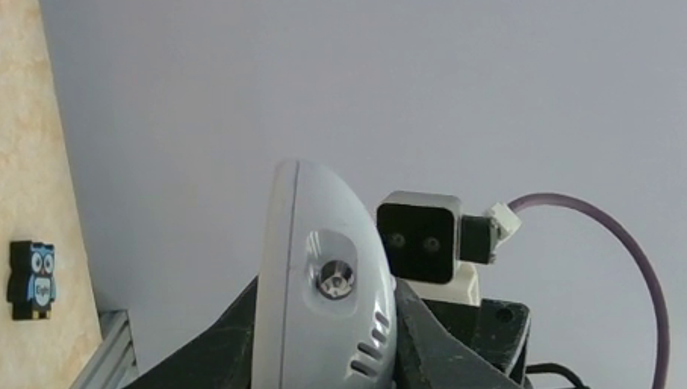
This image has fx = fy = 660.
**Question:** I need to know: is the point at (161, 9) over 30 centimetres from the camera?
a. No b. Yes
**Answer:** b.

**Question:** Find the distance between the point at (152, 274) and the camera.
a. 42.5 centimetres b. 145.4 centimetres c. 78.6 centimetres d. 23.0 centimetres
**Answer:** c.

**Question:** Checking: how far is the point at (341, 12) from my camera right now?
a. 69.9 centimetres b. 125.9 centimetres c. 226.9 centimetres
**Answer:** a.

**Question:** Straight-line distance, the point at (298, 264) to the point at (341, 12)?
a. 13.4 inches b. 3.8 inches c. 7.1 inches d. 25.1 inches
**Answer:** d.

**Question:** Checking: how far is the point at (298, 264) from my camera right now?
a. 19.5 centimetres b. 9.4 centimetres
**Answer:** b.

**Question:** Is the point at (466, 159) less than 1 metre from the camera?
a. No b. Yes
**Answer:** b.

